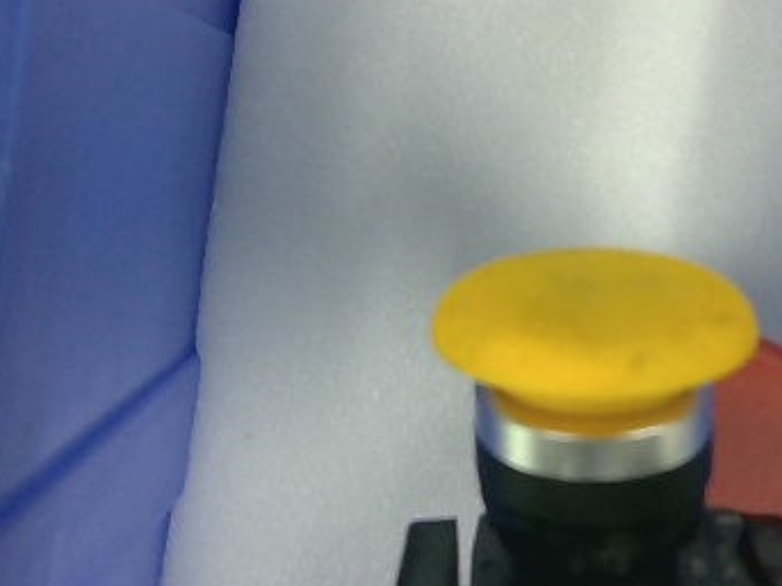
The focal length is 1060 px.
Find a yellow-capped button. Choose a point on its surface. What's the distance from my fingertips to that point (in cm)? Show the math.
Where the fingertips would meet: at (595, 580), depth ≈ 16.0 cm
Yellow-capped button: at (587, 329), depth ≈ 13.6 cm
Forward = object depth - fingertip depth = 13.6 - 16.0 = -2.4 cm
Right of the fingertips ≈ -0.3 cm
Down from the fingertips ≈ -4.1 cm
Total distance = √(forward² + right² + down²) = √((-2.4)² + (-0.3)² + (-4.1)²) = 4.8 cm
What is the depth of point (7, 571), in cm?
13.9
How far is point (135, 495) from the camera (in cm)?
20.1
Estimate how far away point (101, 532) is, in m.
0.182
